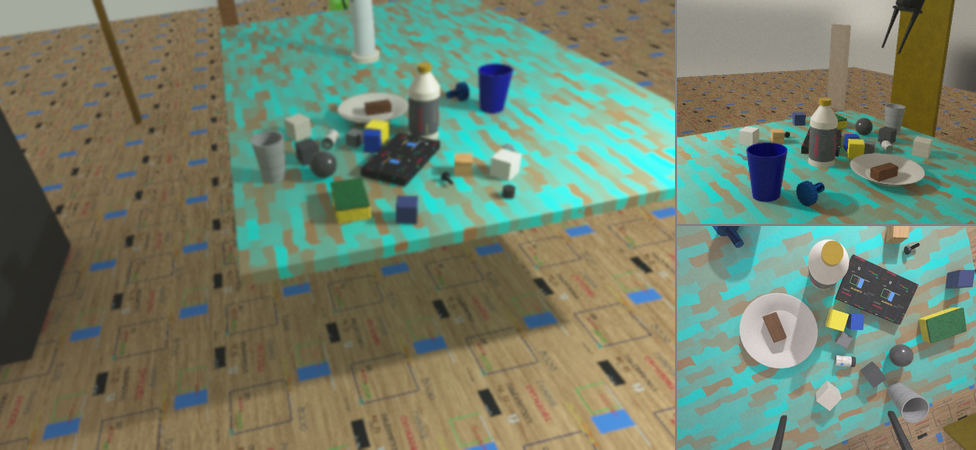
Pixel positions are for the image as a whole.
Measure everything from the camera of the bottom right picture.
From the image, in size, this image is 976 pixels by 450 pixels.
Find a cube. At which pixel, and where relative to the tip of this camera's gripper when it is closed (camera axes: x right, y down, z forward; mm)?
(837, 319), offset (14, -102, 236)

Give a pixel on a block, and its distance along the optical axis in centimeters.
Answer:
(855, 321), 37.1 centimeters

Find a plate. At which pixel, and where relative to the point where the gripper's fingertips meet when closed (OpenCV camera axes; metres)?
(792, 324), offset (-0.092, -0.094, 0.265)

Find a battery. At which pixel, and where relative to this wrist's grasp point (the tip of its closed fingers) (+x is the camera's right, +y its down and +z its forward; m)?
(845,360), offset (0.036, -0.005, 0.273)

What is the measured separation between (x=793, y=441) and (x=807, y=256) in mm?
491

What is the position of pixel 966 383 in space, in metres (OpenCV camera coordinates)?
(0.410, 0.132, 0.480)

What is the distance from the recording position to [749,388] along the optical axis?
1.391ft

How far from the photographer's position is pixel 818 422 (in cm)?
46.2

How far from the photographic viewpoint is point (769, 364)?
394 mm

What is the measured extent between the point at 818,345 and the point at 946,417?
137.6 cm

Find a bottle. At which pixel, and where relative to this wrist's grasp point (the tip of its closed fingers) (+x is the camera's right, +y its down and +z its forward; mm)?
(830, 260), offset (-4, -168, 92)

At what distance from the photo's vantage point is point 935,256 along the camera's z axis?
1.311 feet

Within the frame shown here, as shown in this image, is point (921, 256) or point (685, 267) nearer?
point (685, 267)

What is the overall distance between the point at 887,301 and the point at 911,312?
8.3 cm

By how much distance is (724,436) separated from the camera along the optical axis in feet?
1.458

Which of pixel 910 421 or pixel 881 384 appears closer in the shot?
pixel 910 421

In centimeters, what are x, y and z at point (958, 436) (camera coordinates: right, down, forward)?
(93.0, 69.1, 115.6)

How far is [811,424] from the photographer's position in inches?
18.16

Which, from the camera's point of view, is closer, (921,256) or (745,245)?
(745,245)

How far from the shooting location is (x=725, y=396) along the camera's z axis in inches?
16.62

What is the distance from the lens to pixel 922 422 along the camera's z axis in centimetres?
123.7

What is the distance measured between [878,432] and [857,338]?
3.622 ft
